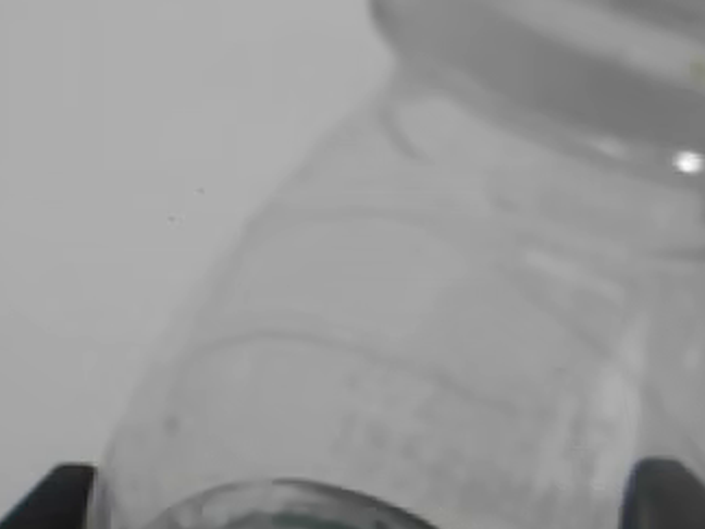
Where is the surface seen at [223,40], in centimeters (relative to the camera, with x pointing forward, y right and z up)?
(36.7, -4.5, 7.7)

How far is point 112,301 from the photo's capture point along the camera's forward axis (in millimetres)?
247

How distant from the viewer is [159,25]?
0.365 m

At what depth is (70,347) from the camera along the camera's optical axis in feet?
0.764

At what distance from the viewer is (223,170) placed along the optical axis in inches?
11.87

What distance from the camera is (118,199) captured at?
0.918ft

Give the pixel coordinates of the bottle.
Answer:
[449, 460]

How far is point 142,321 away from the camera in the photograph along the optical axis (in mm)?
245

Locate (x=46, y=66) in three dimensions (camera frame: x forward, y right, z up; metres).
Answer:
(0.326, -0.094, 0.061)

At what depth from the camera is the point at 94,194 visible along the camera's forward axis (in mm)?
279

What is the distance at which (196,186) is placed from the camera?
0.957 feet
